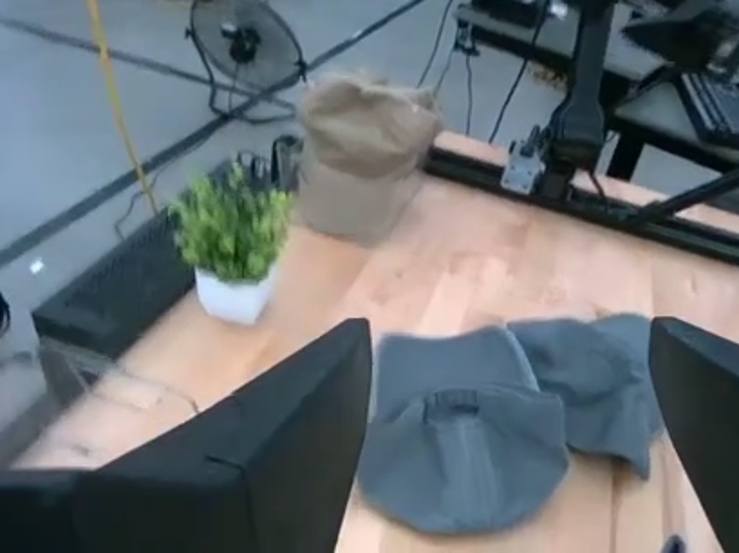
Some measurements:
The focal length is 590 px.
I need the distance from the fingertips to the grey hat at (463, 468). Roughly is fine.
Close to 438 mm.
